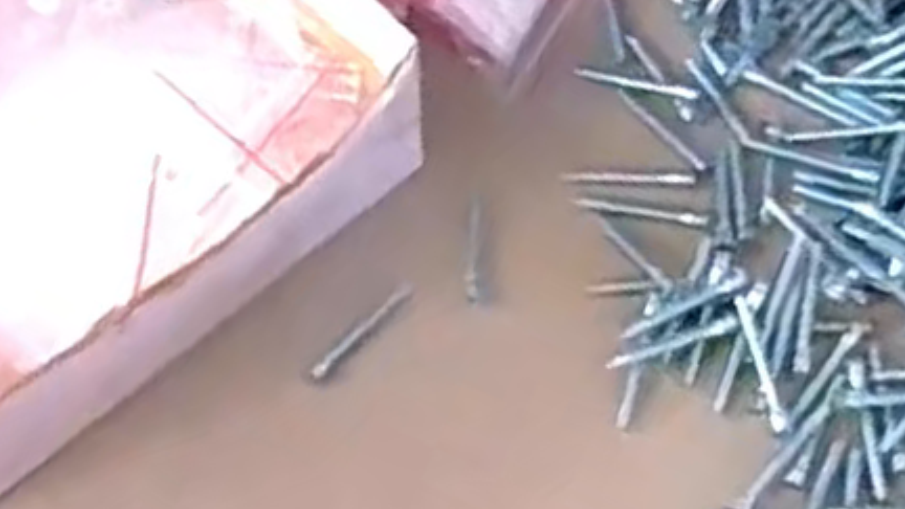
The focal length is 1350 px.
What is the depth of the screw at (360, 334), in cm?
46.8
